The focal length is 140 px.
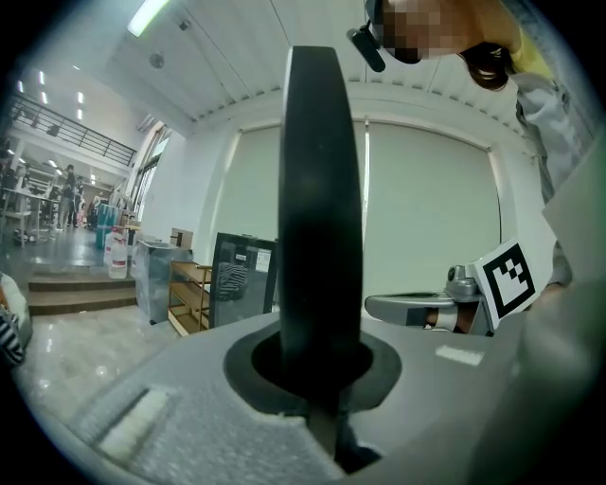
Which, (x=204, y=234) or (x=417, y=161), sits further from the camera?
(x=204, y=234)

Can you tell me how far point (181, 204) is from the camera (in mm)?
1567

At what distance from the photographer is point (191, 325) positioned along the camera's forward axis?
1.08 m

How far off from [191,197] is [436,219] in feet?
9.02

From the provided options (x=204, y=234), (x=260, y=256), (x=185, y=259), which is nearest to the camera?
(x=260, y=256)

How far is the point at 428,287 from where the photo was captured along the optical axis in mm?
1030

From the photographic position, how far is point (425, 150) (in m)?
1.09

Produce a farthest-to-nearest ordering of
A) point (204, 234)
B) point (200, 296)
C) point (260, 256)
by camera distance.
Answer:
point (204, 234) → point (200, 296) → point (260, 256)

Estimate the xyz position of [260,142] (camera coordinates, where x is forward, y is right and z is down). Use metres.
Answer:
(1.550, -0.573, -1.218)

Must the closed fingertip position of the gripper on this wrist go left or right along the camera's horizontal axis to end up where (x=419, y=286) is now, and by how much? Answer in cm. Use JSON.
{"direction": "right", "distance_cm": 100.6}

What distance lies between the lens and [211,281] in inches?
26.46

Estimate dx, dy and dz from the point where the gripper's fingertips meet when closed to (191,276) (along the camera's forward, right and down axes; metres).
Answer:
(0.795, -0.885, 0.228)

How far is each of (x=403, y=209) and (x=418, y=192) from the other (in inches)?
9.42

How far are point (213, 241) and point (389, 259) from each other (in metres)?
1.91

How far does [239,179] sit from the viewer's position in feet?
5.14

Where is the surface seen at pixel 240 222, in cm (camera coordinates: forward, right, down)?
(150.7, -74.3, -19.4)

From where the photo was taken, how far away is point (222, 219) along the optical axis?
1571 millimetres

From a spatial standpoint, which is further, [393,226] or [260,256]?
[393,226]

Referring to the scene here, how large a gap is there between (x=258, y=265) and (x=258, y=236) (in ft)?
2.82

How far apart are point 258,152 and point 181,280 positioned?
1.72 metres

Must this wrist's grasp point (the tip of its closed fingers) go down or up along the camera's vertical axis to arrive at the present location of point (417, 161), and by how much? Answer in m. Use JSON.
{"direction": "up", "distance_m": 0.837}

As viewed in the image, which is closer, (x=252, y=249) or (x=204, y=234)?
(x=252, y=249)

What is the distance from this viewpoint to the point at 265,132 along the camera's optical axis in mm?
1553

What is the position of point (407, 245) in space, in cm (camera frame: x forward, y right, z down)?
(110.7, 88.9, 5.6)

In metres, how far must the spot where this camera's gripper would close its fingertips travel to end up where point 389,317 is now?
0.09

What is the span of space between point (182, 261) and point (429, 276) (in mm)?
2396

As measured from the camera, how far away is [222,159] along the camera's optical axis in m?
1.53
